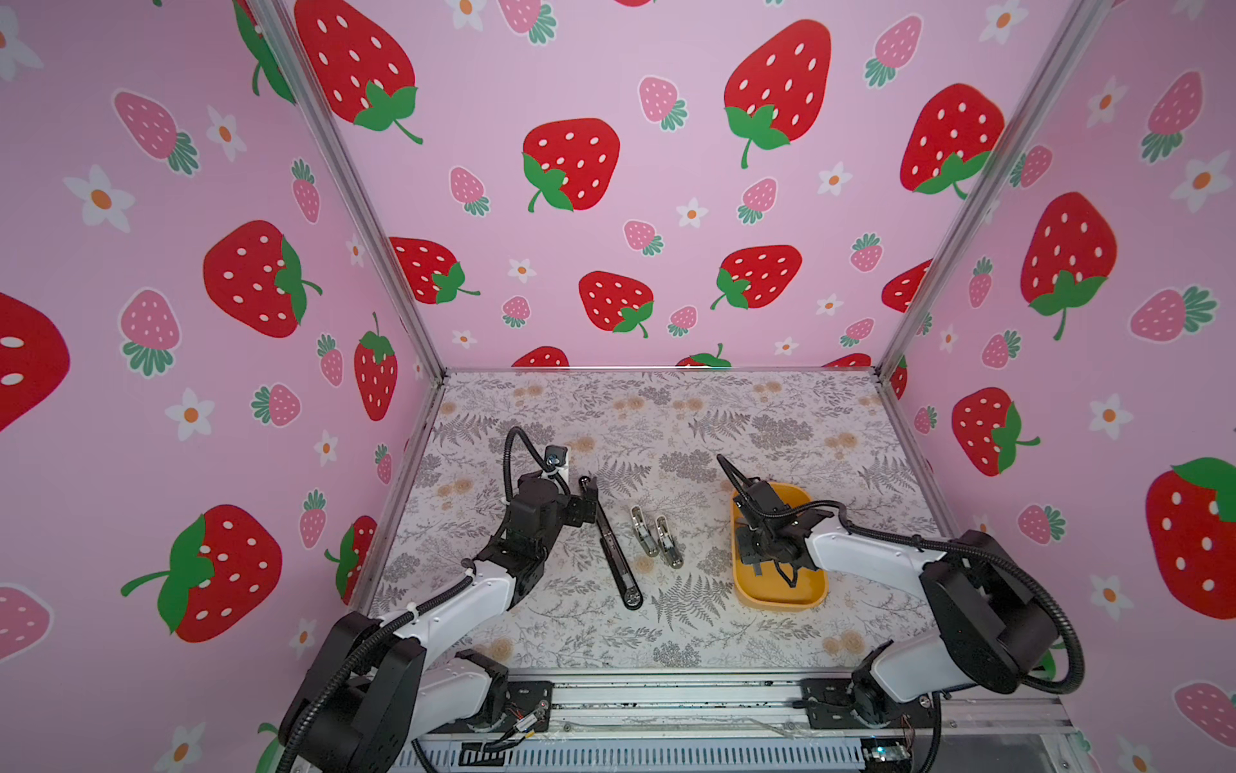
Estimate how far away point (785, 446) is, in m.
1.09
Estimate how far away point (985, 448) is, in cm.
91.4
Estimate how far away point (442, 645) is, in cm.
50.6
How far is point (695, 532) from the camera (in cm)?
94.9
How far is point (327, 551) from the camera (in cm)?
83.6
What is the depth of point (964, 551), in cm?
50.0
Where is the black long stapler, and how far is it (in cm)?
(632, 598), 85.1 cm
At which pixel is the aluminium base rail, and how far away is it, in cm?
(741, 723), 74.3 cm
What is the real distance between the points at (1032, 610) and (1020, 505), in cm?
45.9
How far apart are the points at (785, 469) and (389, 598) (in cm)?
83.9
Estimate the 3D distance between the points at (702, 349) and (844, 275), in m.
0.37
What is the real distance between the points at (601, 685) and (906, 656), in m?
0.47
